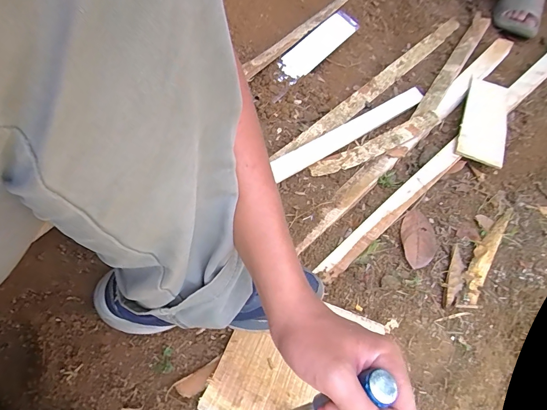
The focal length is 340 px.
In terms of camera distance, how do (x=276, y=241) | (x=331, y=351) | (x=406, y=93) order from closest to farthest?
1. (x=331, y=351)
2. (x=276, y=241)
3. (x=406, y=93)

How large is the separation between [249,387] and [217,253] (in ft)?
0.74

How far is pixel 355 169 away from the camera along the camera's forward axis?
676mm

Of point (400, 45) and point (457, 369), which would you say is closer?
point (457, 369)

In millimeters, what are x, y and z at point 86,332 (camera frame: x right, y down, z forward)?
(-244, 167, 446)

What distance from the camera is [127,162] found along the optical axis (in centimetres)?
14.4

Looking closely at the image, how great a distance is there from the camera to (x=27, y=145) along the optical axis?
5.00 inches

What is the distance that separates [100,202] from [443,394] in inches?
19.96

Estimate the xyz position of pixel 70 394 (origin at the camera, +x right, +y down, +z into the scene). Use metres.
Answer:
(-0.239, 0.223, 0.402)

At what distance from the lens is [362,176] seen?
26.11 inches

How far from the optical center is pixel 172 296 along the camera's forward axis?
1.009 feet

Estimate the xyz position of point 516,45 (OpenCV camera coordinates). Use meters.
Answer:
(0.646, -0.424, 0.907)

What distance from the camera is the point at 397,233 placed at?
597 mm

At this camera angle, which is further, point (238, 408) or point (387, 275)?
point (387, 275)

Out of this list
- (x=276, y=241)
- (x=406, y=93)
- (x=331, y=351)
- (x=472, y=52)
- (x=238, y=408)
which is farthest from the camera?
(x=472, y=52)

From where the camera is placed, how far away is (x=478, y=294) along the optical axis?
549 mm

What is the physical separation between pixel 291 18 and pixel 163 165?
82.5 cm

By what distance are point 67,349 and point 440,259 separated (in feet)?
1.87

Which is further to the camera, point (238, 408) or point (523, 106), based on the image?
point (523, 106)

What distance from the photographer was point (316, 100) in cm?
73.9

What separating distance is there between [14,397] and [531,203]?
855 mm

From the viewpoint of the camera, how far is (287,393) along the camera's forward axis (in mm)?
424

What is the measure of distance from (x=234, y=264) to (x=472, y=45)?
90.0 cm
